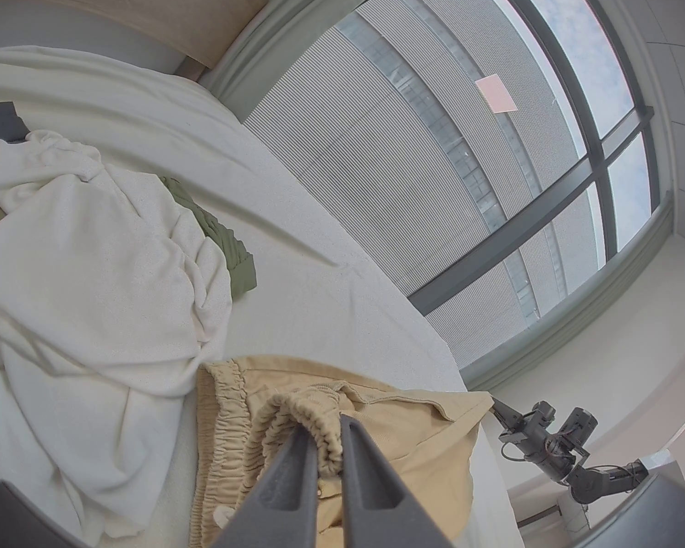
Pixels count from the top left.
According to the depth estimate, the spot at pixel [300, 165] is 1049 millimetres from the camera.
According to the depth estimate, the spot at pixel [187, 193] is 268 millimetres from the camera.
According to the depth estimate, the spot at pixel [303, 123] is 965 millimetres from the camera.
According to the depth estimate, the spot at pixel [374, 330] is 514 millimetres from the camera.
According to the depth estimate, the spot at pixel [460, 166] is 1112 millimetres from the camera.
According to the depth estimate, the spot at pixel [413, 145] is 1054 millimetres from the camera.
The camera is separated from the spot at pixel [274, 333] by 252 millimetres.
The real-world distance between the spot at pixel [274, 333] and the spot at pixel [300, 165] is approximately 988 millimetres.
